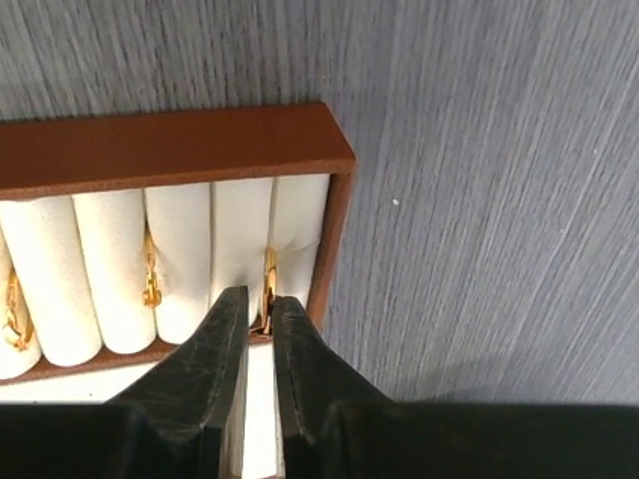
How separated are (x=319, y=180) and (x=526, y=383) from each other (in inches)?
7.94

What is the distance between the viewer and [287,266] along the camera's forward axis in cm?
14.8

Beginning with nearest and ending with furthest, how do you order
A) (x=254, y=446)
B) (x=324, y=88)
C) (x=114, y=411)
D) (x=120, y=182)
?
(x=114, y=411) < (x=120, y=182) < (x=324, y=88) < (x=254, y=446)

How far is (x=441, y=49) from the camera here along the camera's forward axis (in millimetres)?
143

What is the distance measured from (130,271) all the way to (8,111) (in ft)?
0.142

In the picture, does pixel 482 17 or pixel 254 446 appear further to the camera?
pixel 254 446

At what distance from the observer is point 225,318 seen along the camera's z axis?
0.391ft

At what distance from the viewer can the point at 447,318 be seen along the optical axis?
228 mm

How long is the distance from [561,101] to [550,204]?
0.136 feet

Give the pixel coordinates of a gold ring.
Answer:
(268, 277)

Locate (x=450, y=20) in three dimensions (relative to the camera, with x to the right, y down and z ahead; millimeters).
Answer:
(30, -50, 138)

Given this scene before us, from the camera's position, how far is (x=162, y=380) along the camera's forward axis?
87 millimetres

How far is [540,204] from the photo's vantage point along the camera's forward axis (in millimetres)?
196

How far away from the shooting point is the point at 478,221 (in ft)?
0.633

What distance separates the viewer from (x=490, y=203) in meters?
0.188

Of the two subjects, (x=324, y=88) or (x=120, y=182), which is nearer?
(x=120, y=182)

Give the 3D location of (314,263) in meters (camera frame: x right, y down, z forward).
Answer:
(-0.001, 0.006, 0.152)

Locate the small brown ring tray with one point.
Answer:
(73, 150)

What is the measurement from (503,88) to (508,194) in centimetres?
4.1
